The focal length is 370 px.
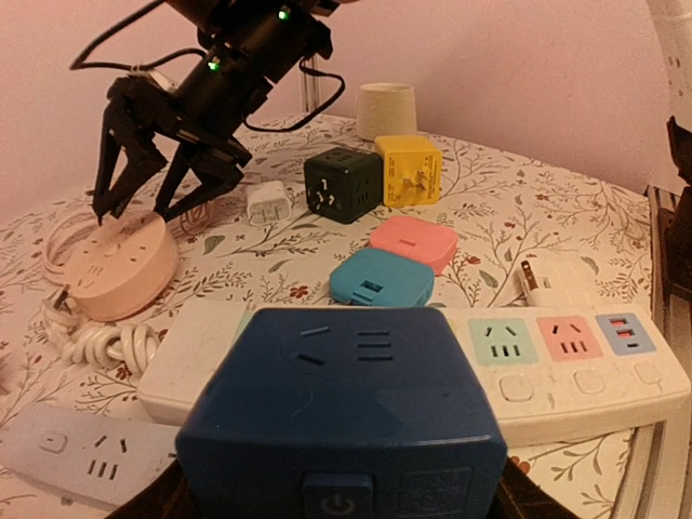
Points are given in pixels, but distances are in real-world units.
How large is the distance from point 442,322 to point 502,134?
595 mm

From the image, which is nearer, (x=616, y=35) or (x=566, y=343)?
(x=566, y=343)

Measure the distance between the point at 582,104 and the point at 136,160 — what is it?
59.4 cm

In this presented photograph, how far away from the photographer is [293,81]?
781 millimetres

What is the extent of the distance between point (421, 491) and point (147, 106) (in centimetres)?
25.6

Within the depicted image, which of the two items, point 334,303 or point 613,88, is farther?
point 613,88

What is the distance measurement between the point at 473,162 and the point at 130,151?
43.0 cm

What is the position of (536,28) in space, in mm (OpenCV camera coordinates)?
(306, -356, 452)

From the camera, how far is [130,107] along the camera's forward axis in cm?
21.1

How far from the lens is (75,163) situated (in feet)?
1.603

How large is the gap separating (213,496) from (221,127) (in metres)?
0.238

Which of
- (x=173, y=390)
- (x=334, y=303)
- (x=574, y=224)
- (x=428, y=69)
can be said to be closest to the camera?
(x=173, y=390)

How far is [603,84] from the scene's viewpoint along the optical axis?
42.5cm

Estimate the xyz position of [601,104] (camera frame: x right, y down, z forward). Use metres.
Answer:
(0.400, -0.232, 0.441)

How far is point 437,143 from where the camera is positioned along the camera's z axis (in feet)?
1.840

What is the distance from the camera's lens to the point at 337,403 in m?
0.061

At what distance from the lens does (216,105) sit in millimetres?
231

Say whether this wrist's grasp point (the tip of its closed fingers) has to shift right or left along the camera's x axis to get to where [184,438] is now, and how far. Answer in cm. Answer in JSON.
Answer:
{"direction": "left", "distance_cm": 2.7}

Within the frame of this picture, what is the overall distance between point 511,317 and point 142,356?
0.210 m

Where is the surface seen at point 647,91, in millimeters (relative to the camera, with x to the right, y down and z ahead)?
(455, -244, 383)

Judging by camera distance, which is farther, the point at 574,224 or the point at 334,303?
the point at 574,224

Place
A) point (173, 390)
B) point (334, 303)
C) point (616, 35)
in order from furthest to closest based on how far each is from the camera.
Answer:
point (616, 35) > point (334, 303) > point (173, 390)

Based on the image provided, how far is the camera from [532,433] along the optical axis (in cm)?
14.2

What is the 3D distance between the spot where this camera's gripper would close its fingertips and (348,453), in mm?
47

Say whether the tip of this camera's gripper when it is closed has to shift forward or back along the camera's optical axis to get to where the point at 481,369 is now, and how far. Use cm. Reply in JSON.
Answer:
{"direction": "forward", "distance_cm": 6.9}

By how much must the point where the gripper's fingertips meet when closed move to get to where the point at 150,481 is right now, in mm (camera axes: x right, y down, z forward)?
(-79, 42, 25)

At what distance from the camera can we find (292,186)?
0.430 meters
